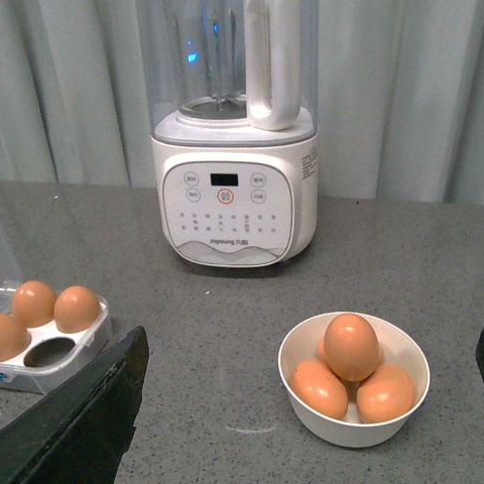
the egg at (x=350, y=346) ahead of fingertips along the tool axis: 14.8 cm
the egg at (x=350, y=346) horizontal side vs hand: Right
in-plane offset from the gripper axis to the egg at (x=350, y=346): 5.0 cm right, 14.5 cm down
